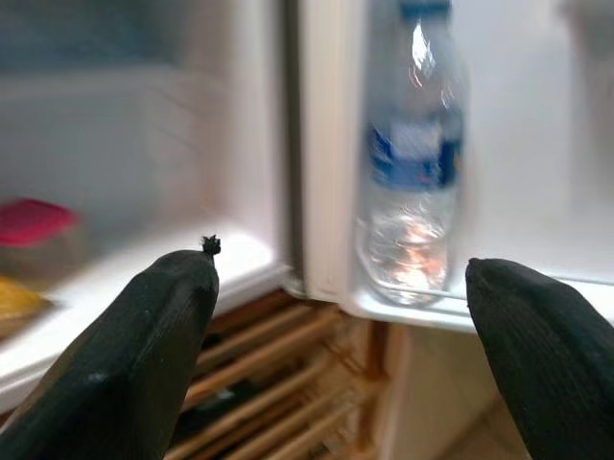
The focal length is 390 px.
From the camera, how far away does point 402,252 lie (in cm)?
32.6

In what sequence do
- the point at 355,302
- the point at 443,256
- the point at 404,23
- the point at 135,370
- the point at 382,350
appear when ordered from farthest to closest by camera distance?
the point at 382,350, the point at 355,302, the point at 443,256, the point at 404,23, the point at 135,370

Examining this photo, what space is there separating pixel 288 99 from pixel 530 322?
375 mm

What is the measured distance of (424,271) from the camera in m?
0.332

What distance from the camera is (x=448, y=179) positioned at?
0.289 m

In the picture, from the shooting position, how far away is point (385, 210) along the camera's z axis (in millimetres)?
309

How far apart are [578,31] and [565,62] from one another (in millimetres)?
21

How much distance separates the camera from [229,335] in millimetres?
429

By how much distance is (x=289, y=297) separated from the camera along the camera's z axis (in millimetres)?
484

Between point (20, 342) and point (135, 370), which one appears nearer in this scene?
point (135, 370)

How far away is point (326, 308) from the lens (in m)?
0.457

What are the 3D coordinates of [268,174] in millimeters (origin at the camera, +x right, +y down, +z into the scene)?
(-51, -70, 494)

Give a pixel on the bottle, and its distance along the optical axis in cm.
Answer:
(415,153), 27.9 cm

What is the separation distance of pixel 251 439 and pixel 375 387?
207 millimetres

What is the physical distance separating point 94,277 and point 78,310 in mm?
52

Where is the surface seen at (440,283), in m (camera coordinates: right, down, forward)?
(0.113, 0.045, 0.333)

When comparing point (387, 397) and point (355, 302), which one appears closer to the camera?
point (355, 302)

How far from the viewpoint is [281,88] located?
41.3cm
